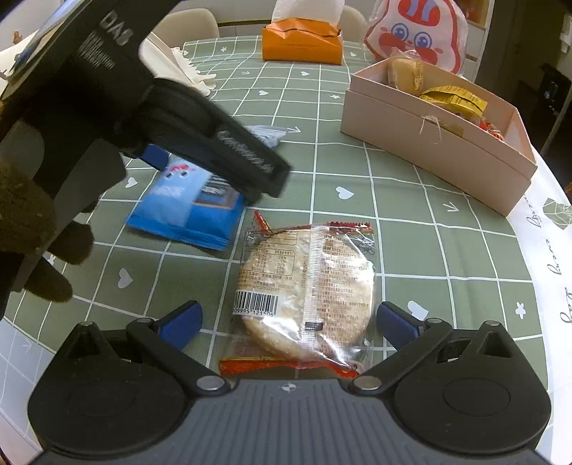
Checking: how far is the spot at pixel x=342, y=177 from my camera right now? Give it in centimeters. Around 21.9cm.
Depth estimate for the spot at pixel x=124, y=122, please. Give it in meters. Roughly 0.099m.
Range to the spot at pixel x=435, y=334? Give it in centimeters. The spot at pixel x=435, y=334 sits about 7.5cm away.
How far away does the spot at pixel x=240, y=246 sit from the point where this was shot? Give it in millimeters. 178mm.
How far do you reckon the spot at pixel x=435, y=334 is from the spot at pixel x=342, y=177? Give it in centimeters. Around 16.7cm, point to point.
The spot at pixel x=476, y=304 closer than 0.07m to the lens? no
